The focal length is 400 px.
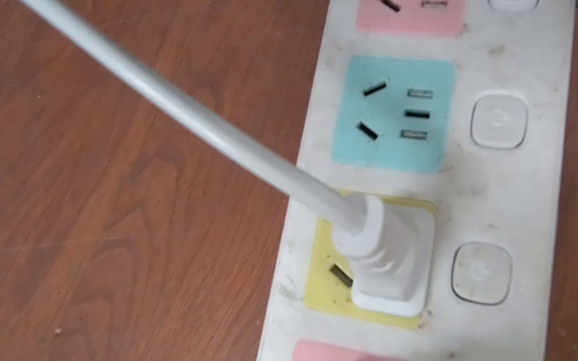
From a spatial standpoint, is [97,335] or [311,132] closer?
[311,132]

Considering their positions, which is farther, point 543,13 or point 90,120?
point 90,120

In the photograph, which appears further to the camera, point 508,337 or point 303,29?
point 303,29

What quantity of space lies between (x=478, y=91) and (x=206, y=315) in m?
0.119

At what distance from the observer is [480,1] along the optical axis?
0.120 meters

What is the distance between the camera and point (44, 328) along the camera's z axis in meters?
0.179

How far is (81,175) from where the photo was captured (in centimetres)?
19.6

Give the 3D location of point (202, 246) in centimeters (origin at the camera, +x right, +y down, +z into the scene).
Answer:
(-3.2, 2.5, 16.4)

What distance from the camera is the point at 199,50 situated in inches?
7.64

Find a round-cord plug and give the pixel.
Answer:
[390,257]

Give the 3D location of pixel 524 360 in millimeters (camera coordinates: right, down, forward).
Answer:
(60, 43, 88)

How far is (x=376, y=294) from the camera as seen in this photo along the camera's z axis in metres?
0.100

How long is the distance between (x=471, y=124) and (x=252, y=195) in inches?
3.42

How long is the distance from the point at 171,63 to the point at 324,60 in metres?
0.088

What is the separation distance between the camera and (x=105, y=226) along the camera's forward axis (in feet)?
0.601

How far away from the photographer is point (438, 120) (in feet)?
0.375

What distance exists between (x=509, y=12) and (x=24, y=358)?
21.3cm

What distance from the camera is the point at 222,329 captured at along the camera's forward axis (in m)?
0.151
